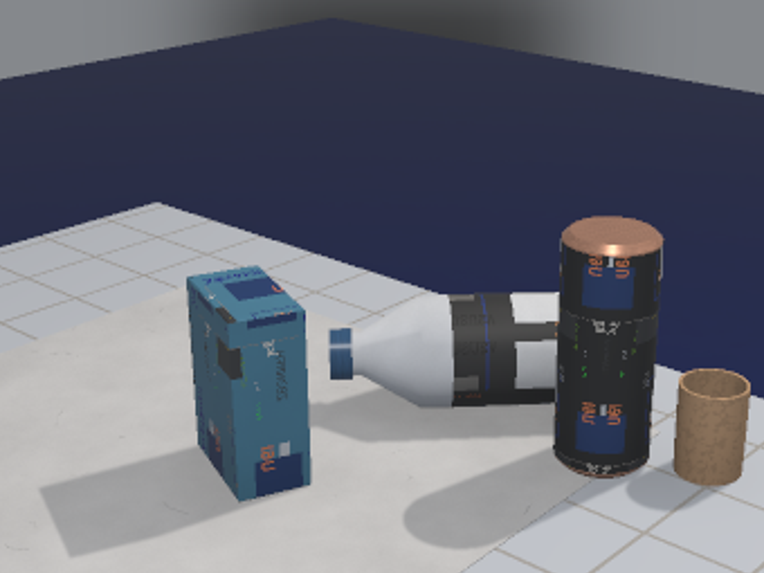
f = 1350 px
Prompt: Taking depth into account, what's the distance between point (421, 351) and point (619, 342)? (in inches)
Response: 5

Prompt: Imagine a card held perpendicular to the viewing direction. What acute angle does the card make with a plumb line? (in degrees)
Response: 22

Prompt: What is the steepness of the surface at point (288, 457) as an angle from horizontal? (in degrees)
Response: 90

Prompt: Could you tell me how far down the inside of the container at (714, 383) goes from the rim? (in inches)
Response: 2

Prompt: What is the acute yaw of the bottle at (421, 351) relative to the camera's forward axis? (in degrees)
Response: 88

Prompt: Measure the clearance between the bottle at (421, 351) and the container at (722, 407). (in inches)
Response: 2

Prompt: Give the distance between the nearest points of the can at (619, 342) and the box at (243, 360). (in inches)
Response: 5

